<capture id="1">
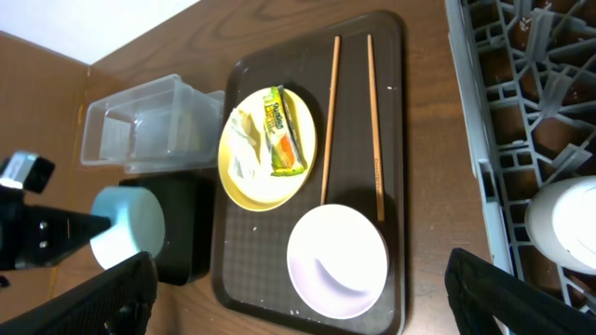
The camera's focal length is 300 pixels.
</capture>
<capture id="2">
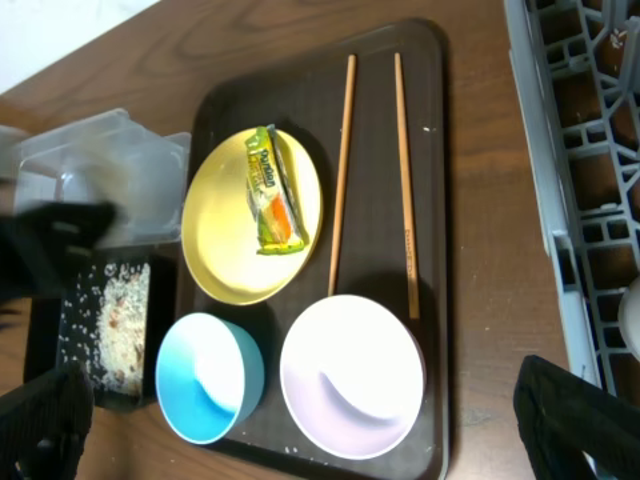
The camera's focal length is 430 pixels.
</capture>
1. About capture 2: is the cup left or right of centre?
left
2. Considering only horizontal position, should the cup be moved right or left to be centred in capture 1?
left
